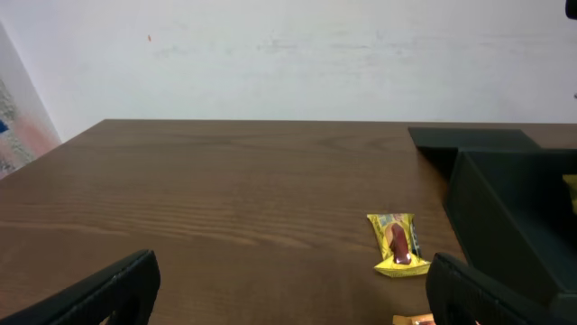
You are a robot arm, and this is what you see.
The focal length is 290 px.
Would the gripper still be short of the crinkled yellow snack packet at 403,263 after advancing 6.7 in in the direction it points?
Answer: no
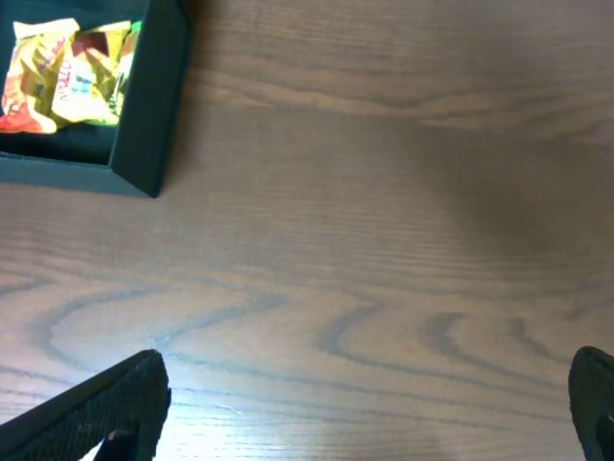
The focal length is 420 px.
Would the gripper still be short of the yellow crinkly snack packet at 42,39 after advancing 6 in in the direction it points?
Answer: yes
